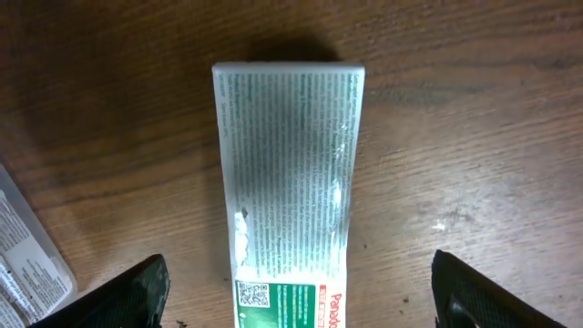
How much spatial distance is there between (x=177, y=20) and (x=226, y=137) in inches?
2.30

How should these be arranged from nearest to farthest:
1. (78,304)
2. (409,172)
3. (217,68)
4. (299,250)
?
(78,304) < (217,68) < (299,250) < (409,172)

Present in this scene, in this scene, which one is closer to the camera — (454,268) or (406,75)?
(454,268)

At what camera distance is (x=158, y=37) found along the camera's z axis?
0.124 meters

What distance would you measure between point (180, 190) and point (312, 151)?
2.97 inches

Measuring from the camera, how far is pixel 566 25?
11.8cm

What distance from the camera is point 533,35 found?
0.391 feet

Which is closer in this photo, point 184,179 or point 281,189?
point 281,189

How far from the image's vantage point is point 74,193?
0.481ft

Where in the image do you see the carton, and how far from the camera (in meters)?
(287, 164), 0.106 meters

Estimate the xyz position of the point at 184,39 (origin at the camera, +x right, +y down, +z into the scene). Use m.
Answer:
(-0.044, -0.052, 0.124)

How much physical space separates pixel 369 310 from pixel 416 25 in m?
0.143

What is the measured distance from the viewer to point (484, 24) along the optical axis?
0.118 m

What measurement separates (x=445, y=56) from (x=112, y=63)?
142 millimetres

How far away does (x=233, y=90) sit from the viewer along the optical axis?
98 mm

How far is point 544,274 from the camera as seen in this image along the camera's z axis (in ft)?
0.497

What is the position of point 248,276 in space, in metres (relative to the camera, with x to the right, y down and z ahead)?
(-0.017, 0.047, 0.123)

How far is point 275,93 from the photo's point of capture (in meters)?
0.098
